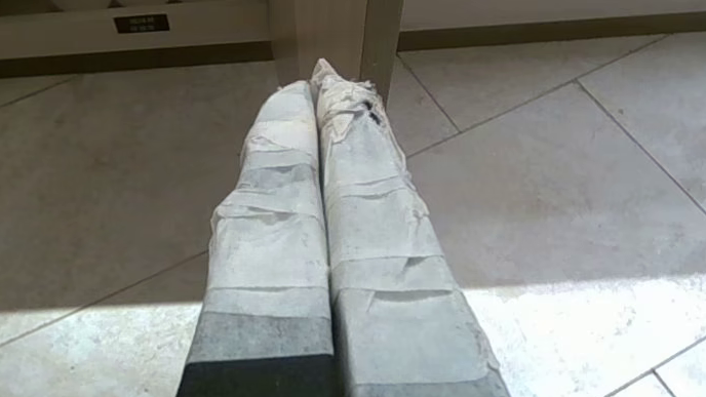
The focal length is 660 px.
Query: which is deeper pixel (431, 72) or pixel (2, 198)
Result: pixel (431, 72)
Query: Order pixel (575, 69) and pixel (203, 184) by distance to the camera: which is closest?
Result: pixel (203, 184)
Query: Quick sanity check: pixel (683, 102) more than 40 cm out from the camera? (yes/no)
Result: yes
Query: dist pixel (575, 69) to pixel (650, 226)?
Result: 24.3 cm
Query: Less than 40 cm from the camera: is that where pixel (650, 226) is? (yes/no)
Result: no
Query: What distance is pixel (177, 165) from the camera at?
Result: 82.3 cm
